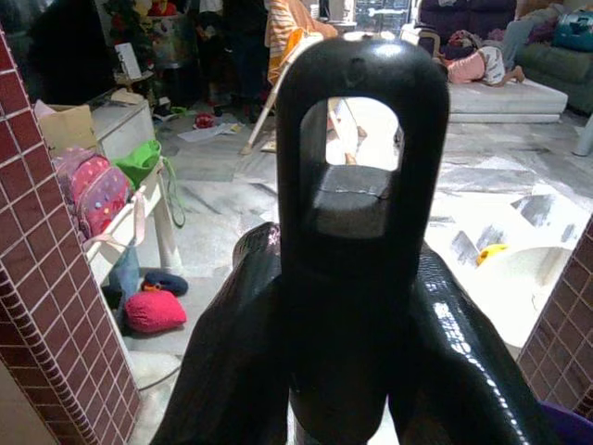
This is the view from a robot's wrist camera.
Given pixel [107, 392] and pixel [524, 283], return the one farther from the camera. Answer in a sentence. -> In terms of distance to the camera, between pixel [107, 392] and pixel [524, 283] the larger belongs to pixel [524, 283].
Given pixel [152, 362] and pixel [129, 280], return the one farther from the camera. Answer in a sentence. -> In terms of distance to the camera, between pixel [152, 362] and pixel [129, 280] the larger belongs to pixel [129, 280].
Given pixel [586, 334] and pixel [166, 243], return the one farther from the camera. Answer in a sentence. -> In terms of distance to the camera, between pixel [586, 334] and pixel [166, 243] the larger belongs to pixel [166, 243].
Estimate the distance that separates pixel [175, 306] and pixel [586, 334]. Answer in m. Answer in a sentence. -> The distance from pixel [175, 306] to pixel [586, 334] is 0.953 m.
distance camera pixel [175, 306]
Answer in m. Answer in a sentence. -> Pixel [175, 306] has a depth from the camera of 1.088 m.
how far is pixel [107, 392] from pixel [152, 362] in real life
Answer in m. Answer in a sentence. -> The straight-line distance between pixel [152, 362] and pixel [107, 392] is 0.258 m.
